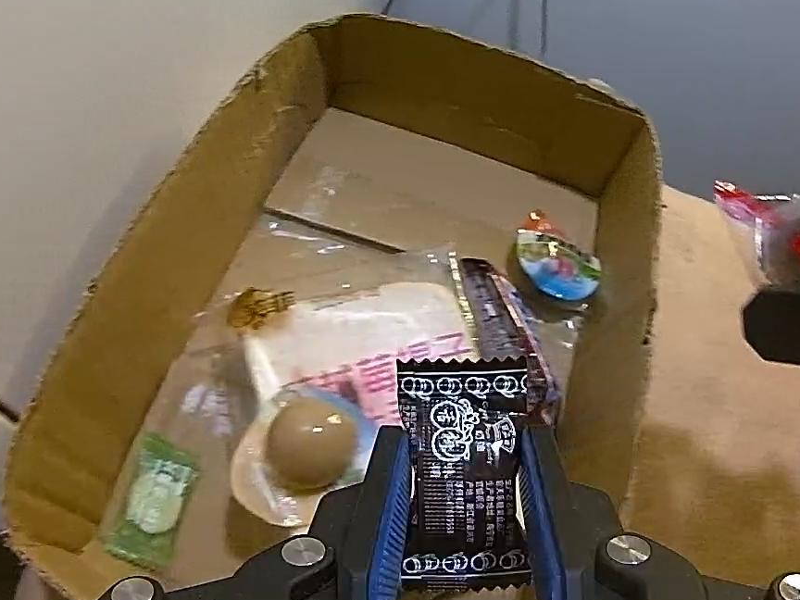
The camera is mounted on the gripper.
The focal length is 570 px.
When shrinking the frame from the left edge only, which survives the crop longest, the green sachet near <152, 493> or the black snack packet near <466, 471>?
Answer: the black snack packet
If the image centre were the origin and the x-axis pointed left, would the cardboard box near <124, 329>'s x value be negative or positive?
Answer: positive
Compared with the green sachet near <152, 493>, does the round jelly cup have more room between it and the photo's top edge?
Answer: no
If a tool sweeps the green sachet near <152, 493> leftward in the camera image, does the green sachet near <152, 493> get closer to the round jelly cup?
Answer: no
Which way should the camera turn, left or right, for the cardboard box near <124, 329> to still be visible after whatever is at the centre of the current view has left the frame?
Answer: left
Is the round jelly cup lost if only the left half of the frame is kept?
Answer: yes
